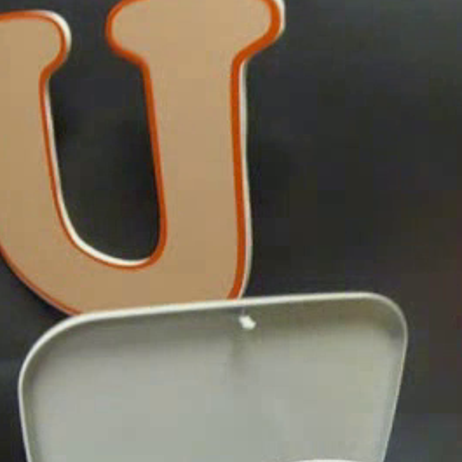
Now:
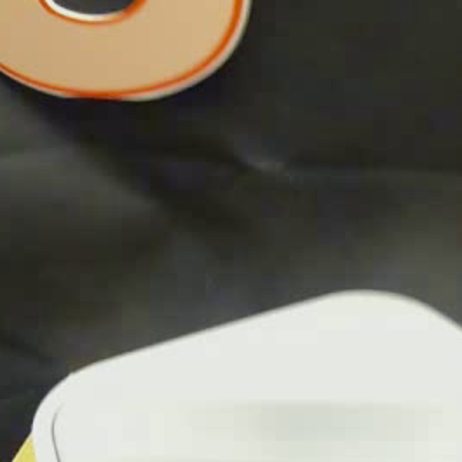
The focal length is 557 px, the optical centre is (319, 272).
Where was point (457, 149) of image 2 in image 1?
[428, 391]
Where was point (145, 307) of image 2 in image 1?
out of view
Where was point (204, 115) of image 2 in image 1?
hidden
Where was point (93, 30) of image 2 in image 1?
[113, 272]
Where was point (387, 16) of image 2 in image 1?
[369, 279]
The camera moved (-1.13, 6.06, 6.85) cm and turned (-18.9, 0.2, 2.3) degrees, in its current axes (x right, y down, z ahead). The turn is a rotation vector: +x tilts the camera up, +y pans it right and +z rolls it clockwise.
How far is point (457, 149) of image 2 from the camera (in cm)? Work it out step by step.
Match in image 1: (428, 391)
Lens distortion: too large to triangulate
Depth by eye ≈ 39.6 cm
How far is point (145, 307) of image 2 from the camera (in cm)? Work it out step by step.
Match in image 1: out of view, so can't triangulate
Depth by eye ≈ 52.9 cm
